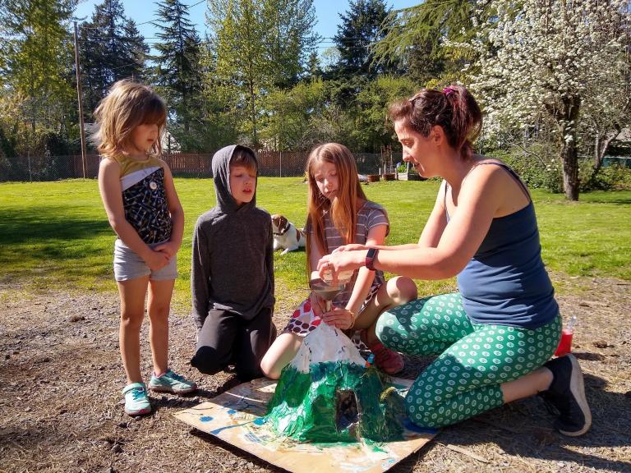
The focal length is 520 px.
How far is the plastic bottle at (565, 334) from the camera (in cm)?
310.9
